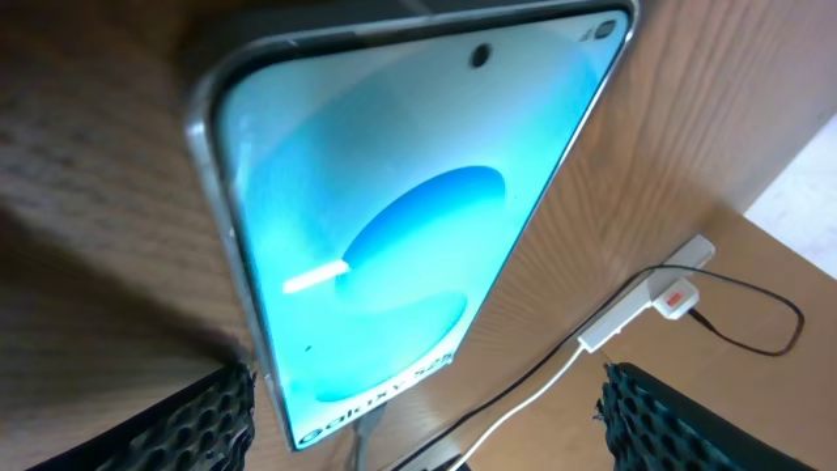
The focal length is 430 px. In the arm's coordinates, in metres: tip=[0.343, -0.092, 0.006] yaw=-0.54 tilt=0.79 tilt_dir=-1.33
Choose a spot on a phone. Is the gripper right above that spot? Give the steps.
Phone: at (382, 132)
Going straight down, the gripper lands at: (375, 324)
Gap right in the image ~ 0.007 m
Gap up in the image ~ 0.058 m
Image right, in the arm's axes = (cos(yaw), sin(yaw)) = (cos(-0.54), sin(-0.54)) = (0.858, -0.514)
Image up, in the arm's axes = (-sin(yaw), cos(yaw)) = (0.514, 0.858)
Move = gap right * image right + gap up * image up = 0.007 * (0.858, -0.514) + 0.058 * (0.514, 0.858) = (0.036, 0.046) m
Target = tip + move = (0.343, -0.092) + (0.036, 0.046) = (0.379, -0.046) m
Length of the move = sqrt(0.036**2 + 0.046**2) = 0.058 m
Lined up (within 0.02 m)? 0.058 >= 0.02, so no
